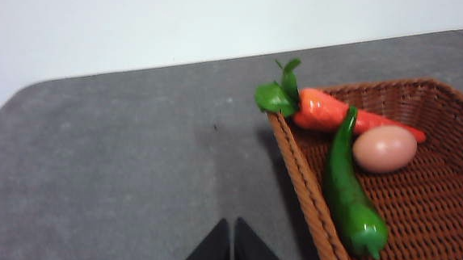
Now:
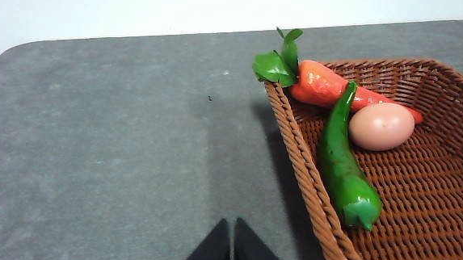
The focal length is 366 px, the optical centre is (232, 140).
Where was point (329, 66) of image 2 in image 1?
[329, 92]
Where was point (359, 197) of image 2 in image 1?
[366, 225]
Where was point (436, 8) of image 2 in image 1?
[434, 21]
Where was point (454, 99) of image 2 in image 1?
[455, 117]
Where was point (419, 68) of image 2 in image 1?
[419, 87]
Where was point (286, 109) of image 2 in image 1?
[289, 139]
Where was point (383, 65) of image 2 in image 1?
[382, 87]
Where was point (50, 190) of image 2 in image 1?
[66, 231]
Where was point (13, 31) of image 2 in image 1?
[24, 72]
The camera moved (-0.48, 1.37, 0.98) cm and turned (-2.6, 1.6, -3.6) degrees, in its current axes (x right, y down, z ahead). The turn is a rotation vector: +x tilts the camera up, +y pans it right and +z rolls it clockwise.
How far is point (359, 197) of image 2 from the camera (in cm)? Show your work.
Same point in image 1: (366, 225)
Lens distortion: small
Without the rotation = (366, 225) rotated by (2.6, -1.6, 3.6) degrees = (348, 215)
Shift in y = 215 - 197 = 18 px
Pixels from centre = 215 - 140 = 75 px
Depth = (focal length * move down - pixels from centre * move ahead) / shift = (366 * 1.37 - 75 * 0.98) / 18 = (501.42 - 73.5) / 18 = 427.92 / 18 = 23.8 cm
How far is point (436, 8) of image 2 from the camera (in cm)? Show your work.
Same point in image 1: (434, 21)
Lens distortion: small
Without the rotation = (434, 21) rotated by (2.6, -1.6, 3.6) degrees = (431, 17)
Shift in y = 17 - 8 = 9 px, too small to triangulate
Depth by eye ~ 74.6 cm
